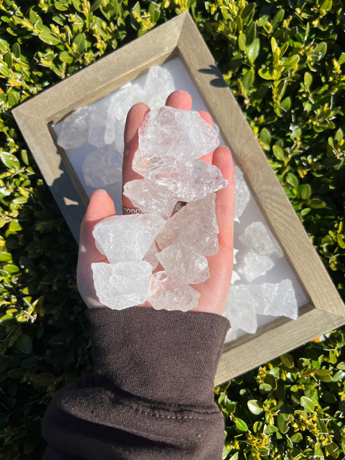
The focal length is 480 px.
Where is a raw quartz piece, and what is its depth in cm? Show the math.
Pixel: (187, 178)
Edges: (146, 174), (227, 183)
Apparent size = sqrt((227 - 146)^2 + (183 - 174)^2) = 81 px
Physical size ≈ 6.1 cm
Depth = focal length * physical size / apparent size = 480 * 6.1 / 81 = 36.1 cm
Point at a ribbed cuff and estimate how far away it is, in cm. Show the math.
Pixel: (158, 352)
Edges: (92, 339), (217, 363)
Apparent size = sqrt((217 - 92)^2 + (363 - 339)^2) = 127 px
Physical size ≈ 9.0 cm
Depth = focal length * physical size / apparent size = 480 * 9.0 / 127 = 34.0 cm
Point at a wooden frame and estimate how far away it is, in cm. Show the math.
Pixel: (243, 153)
Edges: (93, 65), (326, 331)
Apparent size = sqrt((326 - 93)^2 + (331 - 65)^2) = 354 px
Physical size ≈ 29.2 cm
Depth = focal length * physical size / apparent size = 480 * 29.2 / 354 = 39.6 cm
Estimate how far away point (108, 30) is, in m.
0.43
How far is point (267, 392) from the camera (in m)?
0.42
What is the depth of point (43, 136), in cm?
39.5
